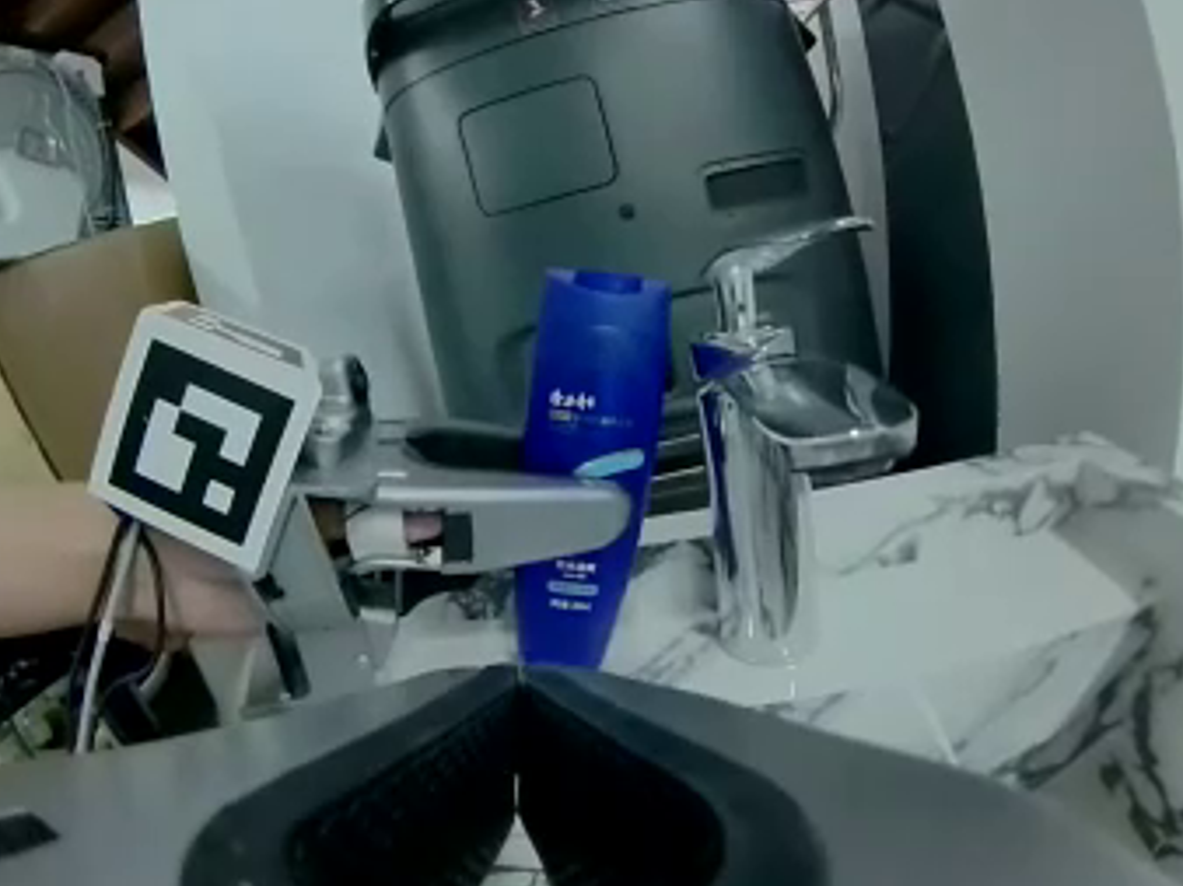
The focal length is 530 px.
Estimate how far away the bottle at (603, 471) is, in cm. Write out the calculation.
Real size ≈ 4.6 cm
Edges: (526, 463), (648, 476)
Apparent size = √((648 − 526)² + (476 − 463)²) = 123 px
Depth = focal length × real size / apparent size = 530 × 4.6 / 123 = 19.8 cm
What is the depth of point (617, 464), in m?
0.193
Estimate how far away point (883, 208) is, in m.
0.703
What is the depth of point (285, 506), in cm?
15.2
